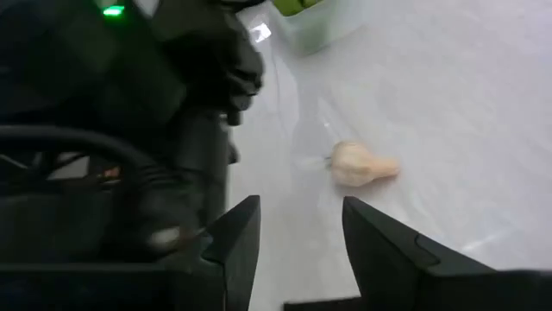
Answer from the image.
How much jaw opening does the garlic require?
0.032 meters.
